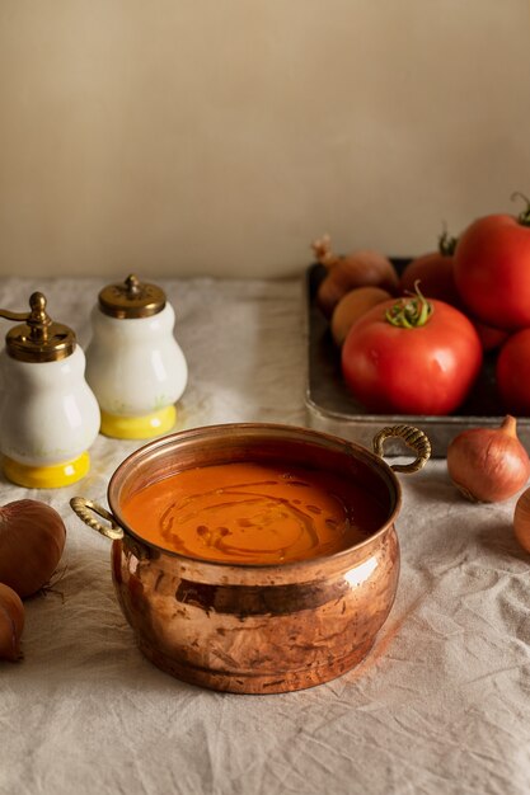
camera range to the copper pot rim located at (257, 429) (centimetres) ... 106
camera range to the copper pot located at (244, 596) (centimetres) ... 94
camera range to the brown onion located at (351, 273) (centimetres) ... 137
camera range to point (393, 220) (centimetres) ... 149
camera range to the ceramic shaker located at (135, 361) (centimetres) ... 121
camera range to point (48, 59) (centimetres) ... 142
